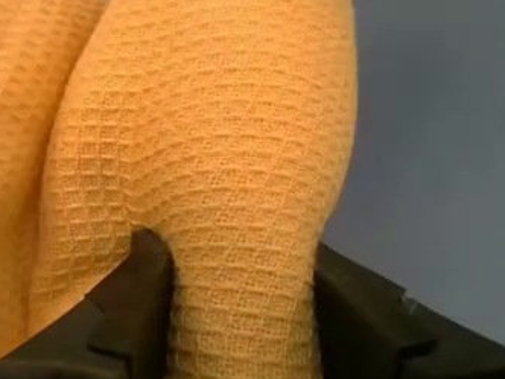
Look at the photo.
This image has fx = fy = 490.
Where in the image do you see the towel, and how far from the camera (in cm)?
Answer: [209, 130], 8.8 cm
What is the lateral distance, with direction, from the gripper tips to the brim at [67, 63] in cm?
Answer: no brim in view
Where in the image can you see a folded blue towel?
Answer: folded blue towel not visible
